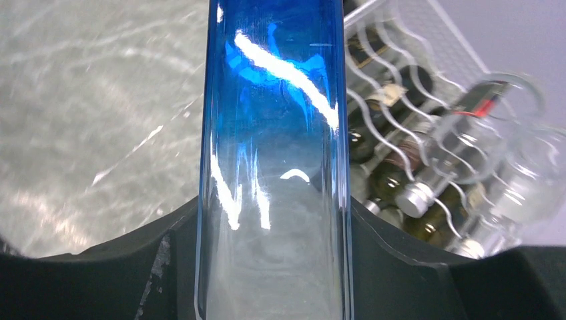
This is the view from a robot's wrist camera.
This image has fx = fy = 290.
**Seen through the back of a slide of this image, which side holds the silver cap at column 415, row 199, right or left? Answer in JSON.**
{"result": "left"}

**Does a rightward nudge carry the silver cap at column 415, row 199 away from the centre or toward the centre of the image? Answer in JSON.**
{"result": "away from the centre"}

